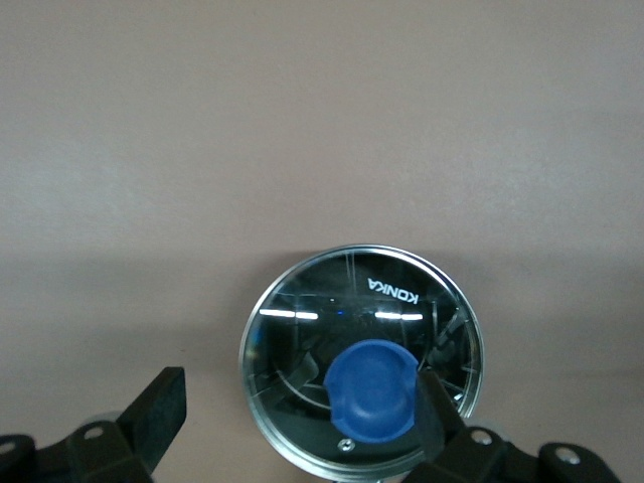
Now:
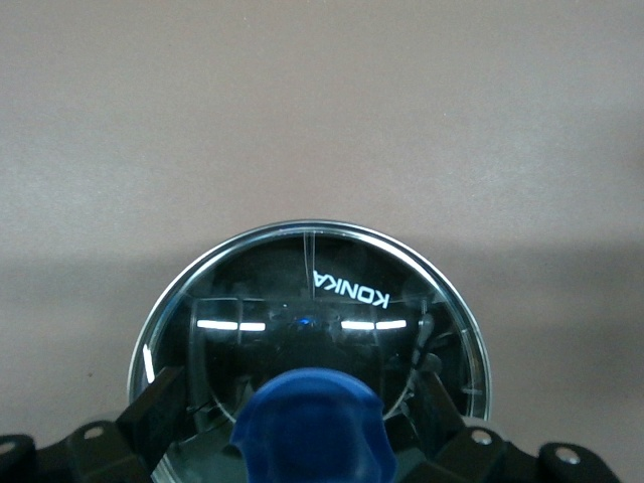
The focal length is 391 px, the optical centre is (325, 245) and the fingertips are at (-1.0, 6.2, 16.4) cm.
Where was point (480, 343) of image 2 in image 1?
[478, 333]
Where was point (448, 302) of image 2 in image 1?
[457, 301]
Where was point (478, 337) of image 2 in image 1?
[477, 328]
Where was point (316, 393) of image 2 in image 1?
[378, 355]
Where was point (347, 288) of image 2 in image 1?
[391, 290]
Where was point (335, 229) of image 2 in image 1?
[382, 250]
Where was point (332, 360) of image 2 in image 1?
[381, 336]
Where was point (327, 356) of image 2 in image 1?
[374, 336]
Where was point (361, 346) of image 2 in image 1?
[397, 330]
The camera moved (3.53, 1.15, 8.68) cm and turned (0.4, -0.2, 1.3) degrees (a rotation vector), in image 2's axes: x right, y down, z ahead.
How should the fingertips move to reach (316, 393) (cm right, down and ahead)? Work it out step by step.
Same point in image 1: (378, 355)
Lens distortion: small
Corrected for the turn = (378, 355) rotated by (-0.4, 0.2, -1.3) degrees = (382, 357)
Shift in x = 382 - 316 = 66 px
Pixels from centre = 382 - 325 = 57 px
Depth = (focal length * move right - pixels from centre * move ahead) / shift = (391 * 3.53 - 57 * 8.68) / 66 = (1380.23 - 494.76) / 66 = 885.47 / 66 = 13.4 cm
Right of the camera = (x - centre x) * depth / focal length = (316 - 325) * 13.4 / 391 = -0.3 cm
Down from the camera = (y - centre y) * depth / focal length = (393 - 245) * 13.4 / 391 = 5.1 cm
From the fingertips = (right, down, depth) - fingertips = (-0.3, 5.1, 13.4) - (-1.0, 6.2, 16.4) = (0.7, -1.1, -3.0) cm
Would closing now pinch that exact spot? maybe
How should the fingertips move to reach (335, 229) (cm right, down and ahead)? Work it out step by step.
Same point in image 1: (382, 250)
Lens distortion: small
Corrected for the turn = (382, 250) rotated by (-0.4, 0.2, -1.3) degrees = (384, 251)
Shift in x = 384 - 335 = 49 px
Pixels from centre = 384 - 325 = 59 px
Depth = (focal length * move right - pixels from centre * move ahead) / shift = (391 * 3.53 - 59 * 8.68) / 49 = (1380.23 - 512.12) / 49 = 868.11 / 49 = 17.7 cm
Right of the camera = (x - centre x) * depth / focal length = (335 - 325) * 17.7 / 391 = 0.5 cm
Down from the camera = (y - centre y) * depth / focal length = (229 - 245) * 17.7 / 391 = -0.7 cm
From the fingertips = (right, down, depth) - fingertips = (0.5, -0.7, 17.7) - (-1.0, 6.2, 16.4) = (1.5, -6.9, 1.3) cm
Would closing now pinch that exact spot? no
